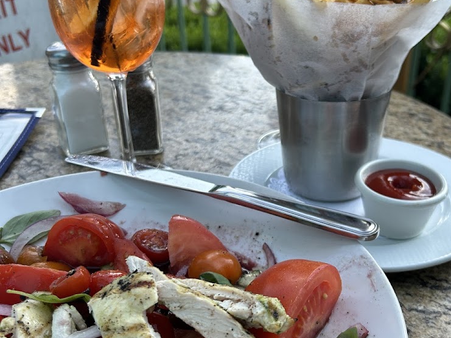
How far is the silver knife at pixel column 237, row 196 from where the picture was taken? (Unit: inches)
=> 20.5
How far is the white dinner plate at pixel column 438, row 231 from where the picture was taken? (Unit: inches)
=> 21.5
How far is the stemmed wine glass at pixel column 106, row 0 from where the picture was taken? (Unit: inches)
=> 21.4
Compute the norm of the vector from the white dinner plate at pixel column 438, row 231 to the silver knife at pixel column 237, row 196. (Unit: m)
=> 0.150
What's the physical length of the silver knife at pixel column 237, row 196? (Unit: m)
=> 0.221
